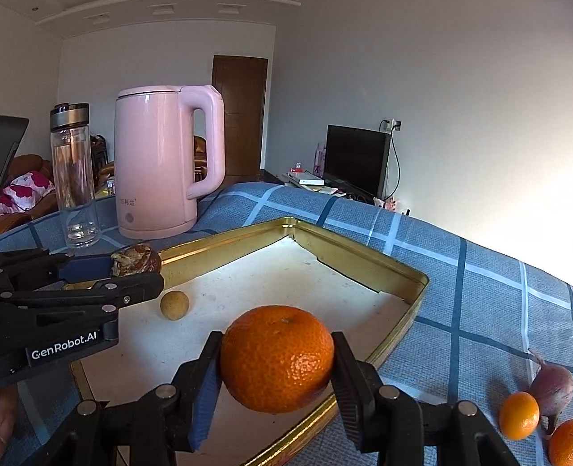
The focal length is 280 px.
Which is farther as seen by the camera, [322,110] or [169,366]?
[322,110]

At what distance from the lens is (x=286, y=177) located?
261.5 cm

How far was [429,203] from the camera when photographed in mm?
1472

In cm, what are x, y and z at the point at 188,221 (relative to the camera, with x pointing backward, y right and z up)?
(-41.5, -15.4, 2.0)

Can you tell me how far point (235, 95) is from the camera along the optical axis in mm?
3971

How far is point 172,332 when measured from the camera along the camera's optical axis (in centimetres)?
20.1

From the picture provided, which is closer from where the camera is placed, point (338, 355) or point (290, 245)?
point (338, 355)

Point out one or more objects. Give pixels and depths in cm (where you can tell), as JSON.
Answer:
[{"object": "small tan round fruit", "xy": [174, 304], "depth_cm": 21.2}, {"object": "big mandarin", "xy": [276, 362], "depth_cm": 8.6}, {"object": "purple fruit", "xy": [551, 384]}]

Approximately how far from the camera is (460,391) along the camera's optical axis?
168 millimetres

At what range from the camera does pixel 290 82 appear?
3.307 meters

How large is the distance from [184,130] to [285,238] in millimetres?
214

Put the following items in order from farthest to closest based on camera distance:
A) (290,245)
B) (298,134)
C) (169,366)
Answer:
(298,134)
(290,245)
(169,366)

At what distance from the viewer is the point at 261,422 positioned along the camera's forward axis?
0.138 m

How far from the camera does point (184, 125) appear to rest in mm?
356

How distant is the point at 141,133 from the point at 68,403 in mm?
336

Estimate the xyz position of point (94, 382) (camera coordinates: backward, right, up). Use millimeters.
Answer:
(-136, -135, -101)

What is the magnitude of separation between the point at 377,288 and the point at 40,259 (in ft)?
1.021

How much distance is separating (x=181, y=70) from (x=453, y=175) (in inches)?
156.75
